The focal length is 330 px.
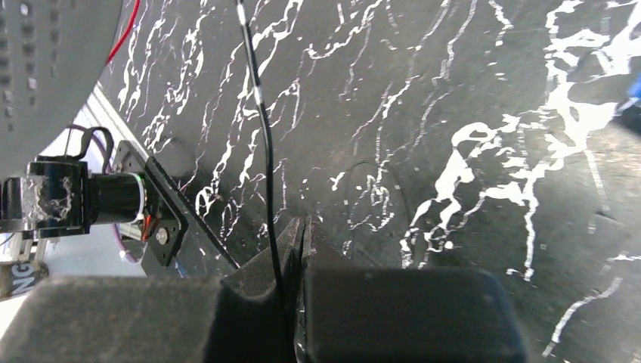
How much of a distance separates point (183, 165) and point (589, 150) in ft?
1.191

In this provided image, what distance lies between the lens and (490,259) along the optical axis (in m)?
0.185

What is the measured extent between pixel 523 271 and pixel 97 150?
58.2 cm

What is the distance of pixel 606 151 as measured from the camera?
0.156 meters

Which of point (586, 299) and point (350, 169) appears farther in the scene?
point (350, 169)

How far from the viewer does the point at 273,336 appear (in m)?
0.056

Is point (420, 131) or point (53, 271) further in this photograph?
point (53, 271)

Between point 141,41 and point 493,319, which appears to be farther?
point 141,41

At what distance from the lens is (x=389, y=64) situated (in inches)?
8.83

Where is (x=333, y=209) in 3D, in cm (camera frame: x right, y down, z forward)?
(1.0, 1.9, 25.0)

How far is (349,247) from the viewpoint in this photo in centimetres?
24.1

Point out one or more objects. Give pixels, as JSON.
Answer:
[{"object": "black cable", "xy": [261, 113]}]

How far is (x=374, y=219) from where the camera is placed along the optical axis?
0.752 ft

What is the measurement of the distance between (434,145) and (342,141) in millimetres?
69

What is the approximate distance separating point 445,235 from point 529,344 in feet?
0.230

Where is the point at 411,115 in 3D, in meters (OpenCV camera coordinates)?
(0.059, -0.046, 0.214)

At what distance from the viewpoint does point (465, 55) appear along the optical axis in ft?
0.640

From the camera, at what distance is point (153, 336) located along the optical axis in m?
0.030
